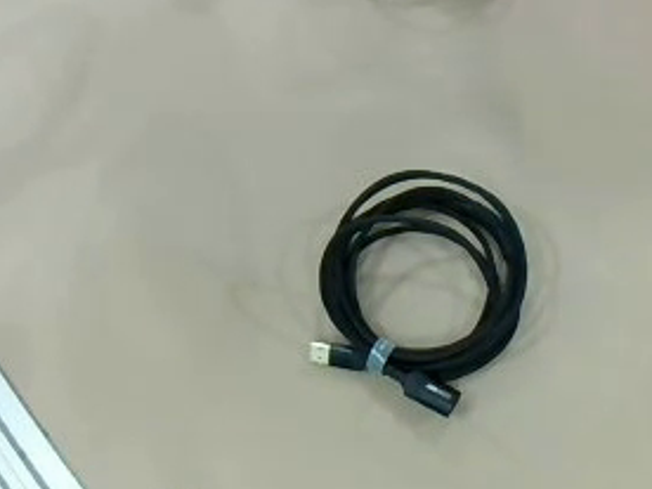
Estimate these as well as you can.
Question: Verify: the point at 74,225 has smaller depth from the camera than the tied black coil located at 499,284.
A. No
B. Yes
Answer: A. No

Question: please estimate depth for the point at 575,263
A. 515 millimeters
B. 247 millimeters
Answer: A. 515 millimeters

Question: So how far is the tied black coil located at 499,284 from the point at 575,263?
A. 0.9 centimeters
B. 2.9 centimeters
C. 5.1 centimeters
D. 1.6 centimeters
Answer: C. 5.1 centimeters

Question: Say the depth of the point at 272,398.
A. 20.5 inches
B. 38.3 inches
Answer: A. 20.5 inches

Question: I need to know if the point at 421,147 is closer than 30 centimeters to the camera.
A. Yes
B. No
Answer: B. No

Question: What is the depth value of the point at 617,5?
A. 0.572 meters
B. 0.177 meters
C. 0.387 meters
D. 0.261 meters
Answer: A. 0.572 meters

